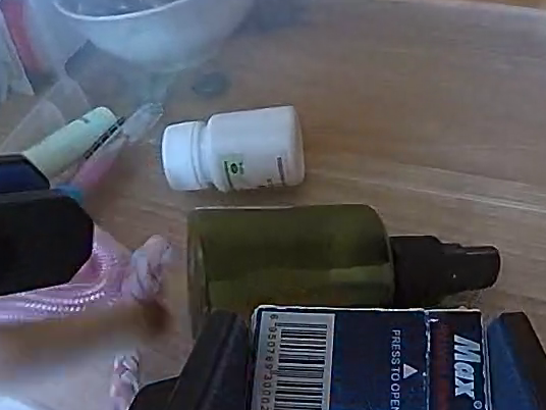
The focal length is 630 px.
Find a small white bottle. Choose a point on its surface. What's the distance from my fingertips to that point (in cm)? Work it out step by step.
Where the fingertips would meet: at (368, 350), depth ≈ 12.9 cm
Small white bottle: at (235, 150), depth ≈ 21.8 cm
Forward = object depth - fingertip depth = 21.8 - 12.9 = 8.9 cm
Right of the fingertips ≈ -4.6 cm
Down from the fingertips ≈ -4.6 cm
Straight-line distance = sqrt(forward^2 + right^2 + down^2) = sqrt(8.9^2 + (-4.6)^2 + (-4.6)^2) = 11.0 cm
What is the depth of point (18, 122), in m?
0.25
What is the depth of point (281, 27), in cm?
21.6
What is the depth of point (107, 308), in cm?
20.1
